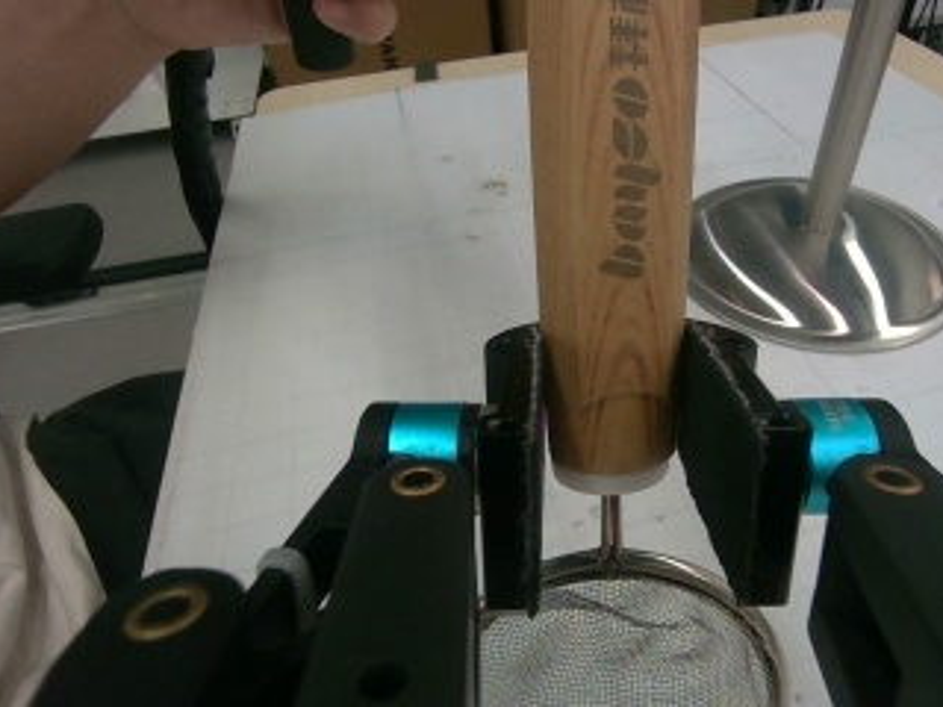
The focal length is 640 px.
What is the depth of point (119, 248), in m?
1.544
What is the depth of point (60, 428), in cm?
37.6
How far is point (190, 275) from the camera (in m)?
1.467
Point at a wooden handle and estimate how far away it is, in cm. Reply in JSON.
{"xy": [611, 48], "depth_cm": 8.3}
